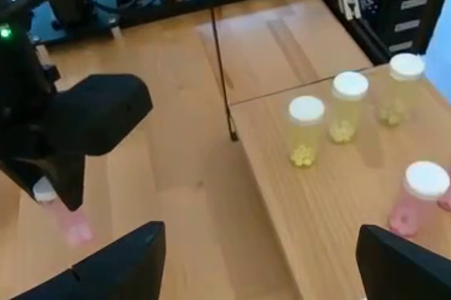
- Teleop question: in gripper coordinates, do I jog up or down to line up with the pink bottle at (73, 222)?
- Down.
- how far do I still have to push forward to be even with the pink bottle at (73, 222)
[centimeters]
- 20.5 centimetres.
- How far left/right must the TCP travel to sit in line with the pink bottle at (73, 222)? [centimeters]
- Left: 14.2 centimetres.
